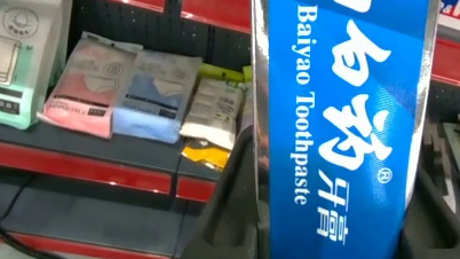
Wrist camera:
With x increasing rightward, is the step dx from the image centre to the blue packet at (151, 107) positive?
no
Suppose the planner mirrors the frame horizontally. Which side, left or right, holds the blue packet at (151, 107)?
right
